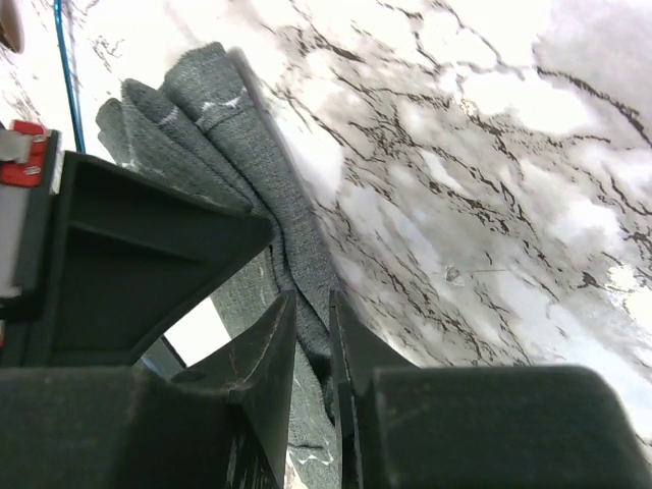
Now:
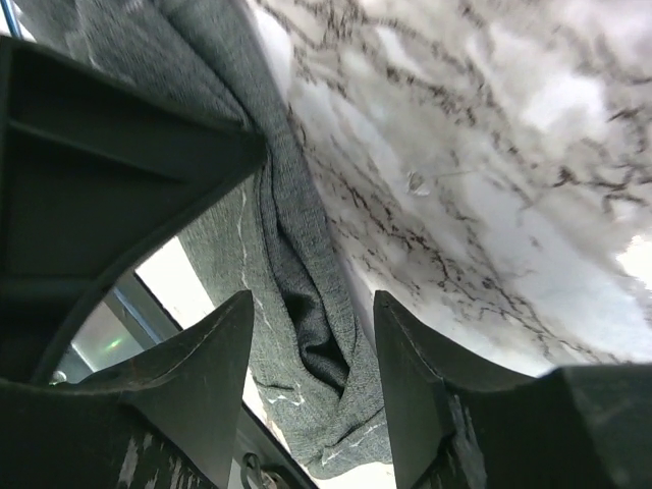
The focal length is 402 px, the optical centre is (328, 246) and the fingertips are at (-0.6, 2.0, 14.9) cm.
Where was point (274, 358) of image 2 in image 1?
[304, 416]
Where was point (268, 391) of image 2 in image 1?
[299, 452]
